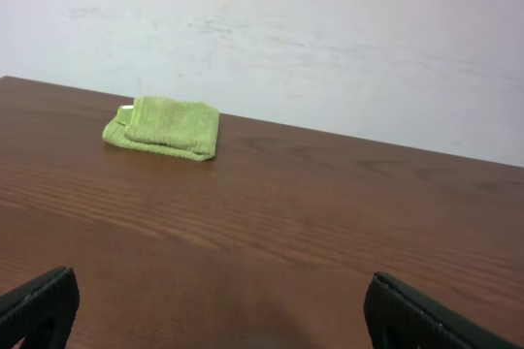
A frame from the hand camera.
- Determine how far the end effector tips are from the cloth at column 169, row 126. [mm]
- 409 mm
